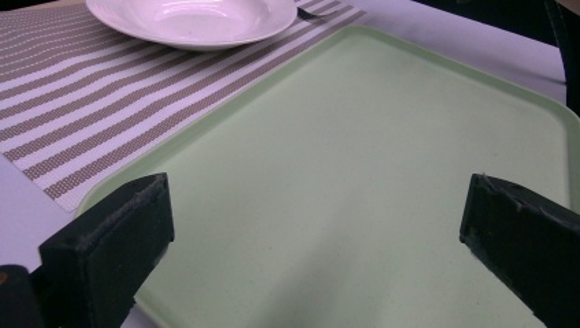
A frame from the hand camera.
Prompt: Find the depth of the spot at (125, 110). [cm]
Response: Estimated at 23.7 cm.

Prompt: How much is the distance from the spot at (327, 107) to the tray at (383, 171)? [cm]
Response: 8.1 cm or so.

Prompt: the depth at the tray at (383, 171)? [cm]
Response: It's 22.6 cm away.

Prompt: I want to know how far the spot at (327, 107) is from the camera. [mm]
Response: 269 mm or so.

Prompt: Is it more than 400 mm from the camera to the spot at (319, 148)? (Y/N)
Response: N

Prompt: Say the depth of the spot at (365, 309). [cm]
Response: Around 15.7 cm.

